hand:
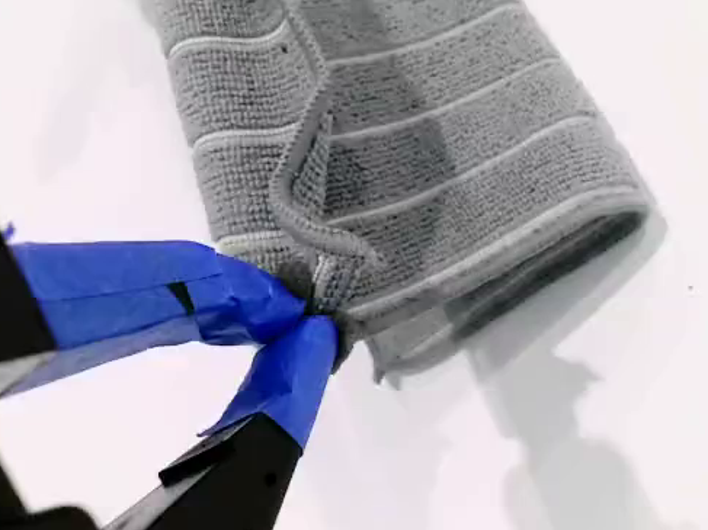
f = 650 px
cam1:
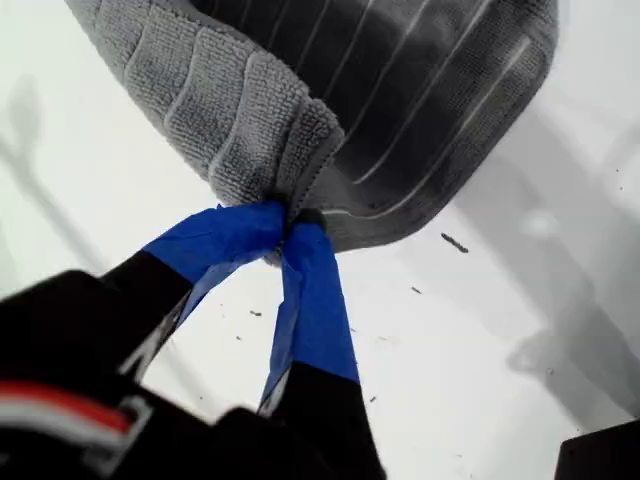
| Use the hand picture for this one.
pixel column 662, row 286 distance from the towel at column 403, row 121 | 9.3 centimetres |
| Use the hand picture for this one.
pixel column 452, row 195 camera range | 18.4 centimetres |
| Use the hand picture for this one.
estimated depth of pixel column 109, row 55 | 43.2 centimetres |
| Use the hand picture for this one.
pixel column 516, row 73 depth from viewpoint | 19.9 centimetres |
